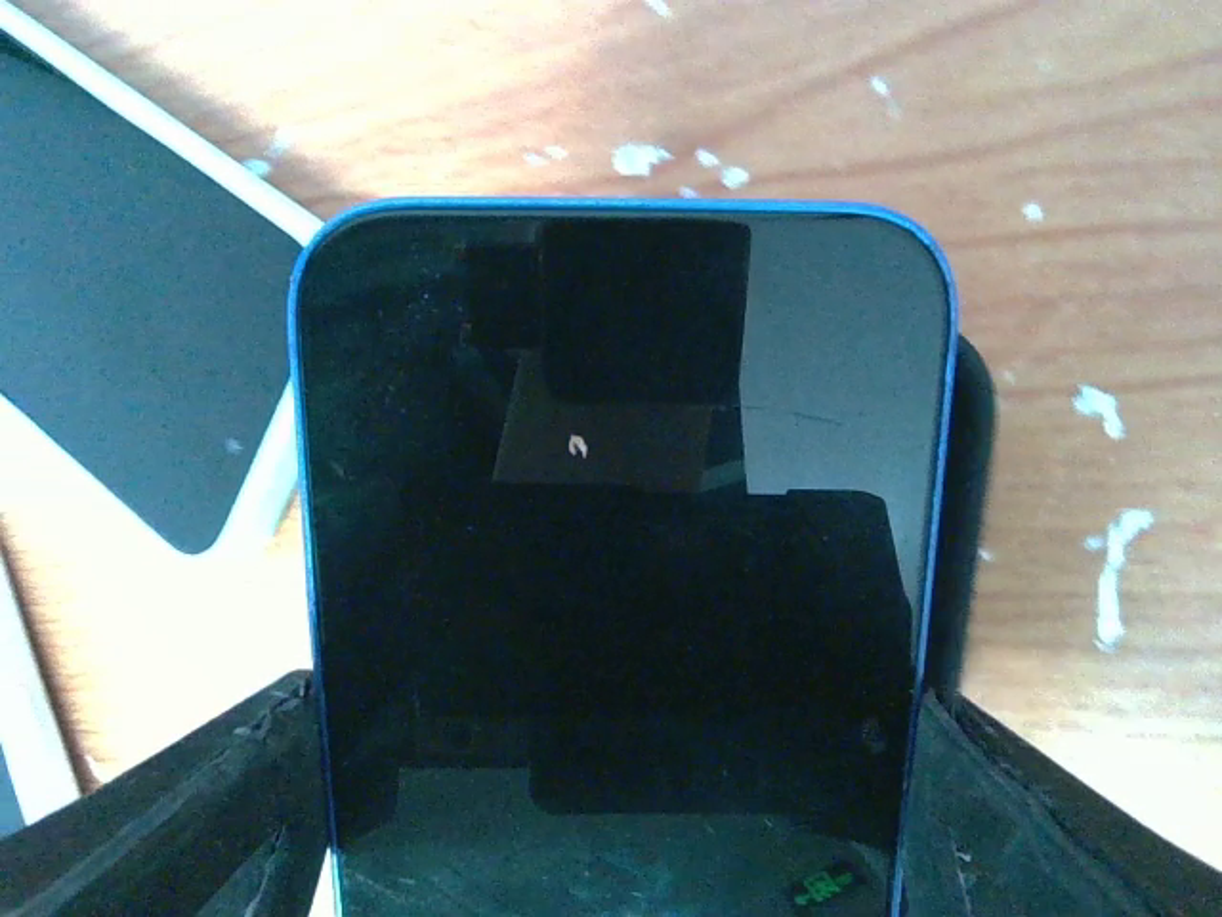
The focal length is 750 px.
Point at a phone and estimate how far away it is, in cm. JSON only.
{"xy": [621, 440], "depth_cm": 8.3}
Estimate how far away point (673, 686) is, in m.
0.087
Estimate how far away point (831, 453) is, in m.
0.083
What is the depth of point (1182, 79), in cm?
9.7
